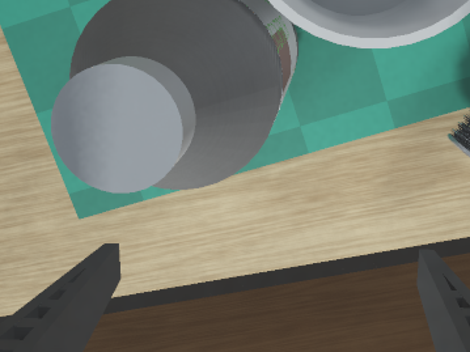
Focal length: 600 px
The bottle and pixel (165, 276), which one is more close to the robot fingers? Answer in a sentence. Relative to the fingertips, the closer of the bottle and pixel (165, 276) is the bottle.
I want to know how far pixel (460, 72) is from the camera. Use centimeters. Answer in a sentence. The camera depth at pixel (460, 72) is 29.0 centimetres.
To center pixel (460, 72) on the gripper's axis, what sideways and vertical motion is required (centimeters)? Answer in a sentence. The in-plane displacement between the gripper axis and pixel (460, 72) amounts to 8.4 centimetres right and 3.0 centimetres up.
